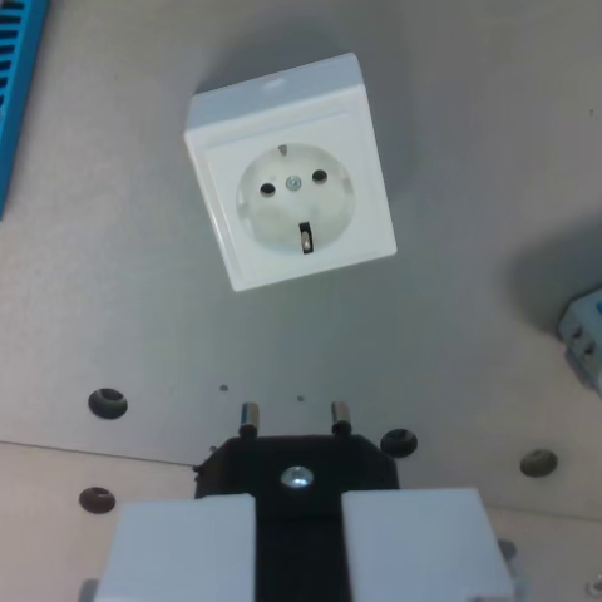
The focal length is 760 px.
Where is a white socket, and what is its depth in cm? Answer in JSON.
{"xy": [281, 143], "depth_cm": 24.4}
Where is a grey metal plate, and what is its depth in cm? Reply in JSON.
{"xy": [526, 118], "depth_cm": 29.4}
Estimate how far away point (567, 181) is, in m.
0.306
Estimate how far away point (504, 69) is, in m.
0.285
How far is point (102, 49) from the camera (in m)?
0.278
